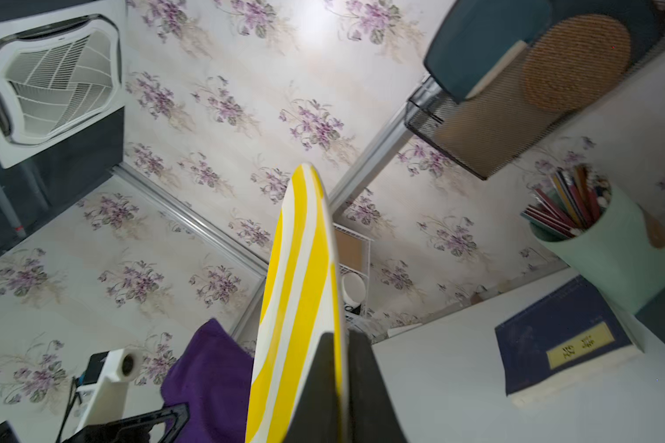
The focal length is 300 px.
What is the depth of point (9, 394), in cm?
58.8
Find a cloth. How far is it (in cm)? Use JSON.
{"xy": [208, 380], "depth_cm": 31.8}
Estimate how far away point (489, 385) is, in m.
0.51
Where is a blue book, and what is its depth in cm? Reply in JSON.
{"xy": [565, 339], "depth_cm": 43.9}
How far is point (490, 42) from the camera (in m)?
0.35
